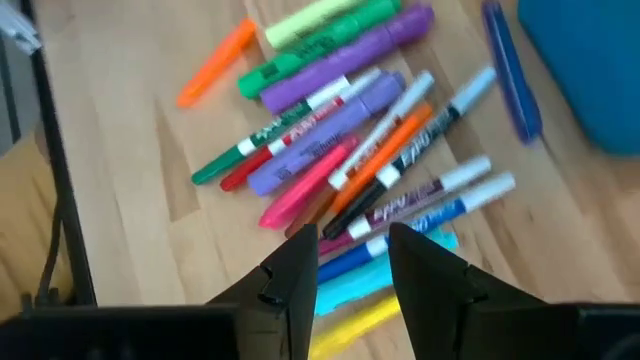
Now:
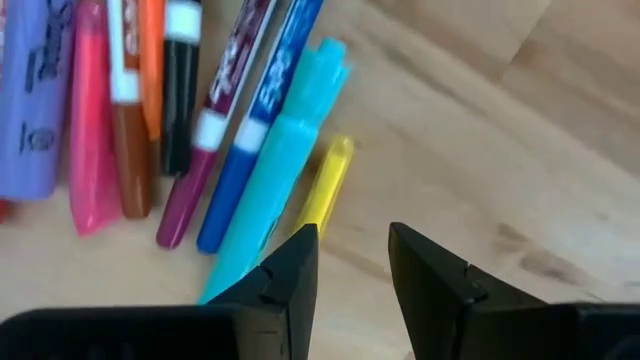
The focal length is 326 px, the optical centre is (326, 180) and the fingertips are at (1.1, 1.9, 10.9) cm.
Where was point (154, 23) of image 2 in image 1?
[375, 166]
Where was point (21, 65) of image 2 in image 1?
[305, 144]
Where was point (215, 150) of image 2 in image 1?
[354, 239]
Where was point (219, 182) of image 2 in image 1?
[343, 254]
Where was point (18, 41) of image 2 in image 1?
[313, 135]
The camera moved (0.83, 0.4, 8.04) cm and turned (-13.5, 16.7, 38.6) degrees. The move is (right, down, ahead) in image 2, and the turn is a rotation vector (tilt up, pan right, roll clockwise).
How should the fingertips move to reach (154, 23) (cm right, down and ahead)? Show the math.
In image 1: (375, 166)
Lens distortion: small
Without the rotation = (375, 166) rotated by (13.5, -16.7, -38.6) degrees = (239, 95)
Parallax in x = 239 - 154 = 85 px
Pixels from centre = 239 - 326 = -87 px
Depth = (focal length * move right - pixels from centre * move ahead) / parallax = (326 * 0.83 - (-87) * 8.04) / 85 = (270.58 - (-699.48)) / 85 = 970.06 / 85 = 11.4 cm
Right of the camera = (x - centre x) * depth / focal length = (154 - 326) * 11.4 / 326 = -6.0 cm
Down from the camera = (y - centre y) * depth / focal length = (23 - 180) * 11.4 / 326 = -5.5 cm
From the fingertips = (right, down, depth) - fingertips = (-6.0, -5.5, 11.4) - (1.1, 1.9, 10.9) = (-7.1, -7.4, 0.5) cm
Would closing now pinch that exact spot? no
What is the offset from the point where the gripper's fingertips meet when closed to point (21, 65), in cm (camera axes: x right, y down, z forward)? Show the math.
In image 1: (305, 144)
Lens distortion: small
Without the rotation = (305, 144) rotated by (13.5, -16.7, -38.6) degrees = (160, 121)
Parallax in x = 160 - 21 = 139 px
Pixels from centre = 160 - 326 = -166 px
Depth = (focal length * move right - pixels from centre * move ahead) / parallax = (326 * 0.83 - (-166) * 8.04) / 139 = (270.58 - (-1334.64)) / 139 = 1605.22 / 139 = 11.5 cm
Right of the camera = (x - centre x) * depth / focal length = (21 - 326) * 11.5 / 326 = -10.8 cm
Down from the camera = (y - centre y) * depth / focal length = (65 - 180) * 11.5 / 326 = -4.1 cm
From the fingertips = (right, down, depth) - fingertips = (-10.8, -4.1, 11.5) - (1.1, 1.9, 10.9) = (-11.9, -6.0, 0.6) cm
Would closing now pinch that exact spot? no
